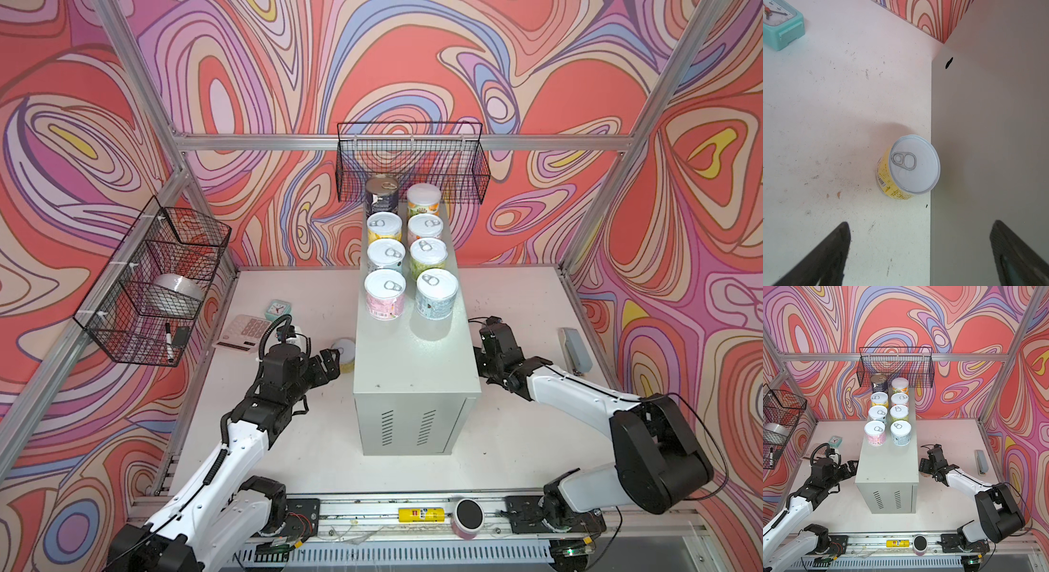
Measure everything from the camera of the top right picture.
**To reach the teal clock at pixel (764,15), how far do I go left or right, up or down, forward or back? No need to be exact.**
21cm left, 13cm up, 21cm forward.

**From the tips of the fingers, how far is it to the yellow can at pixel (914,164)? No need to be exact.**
~11cm.

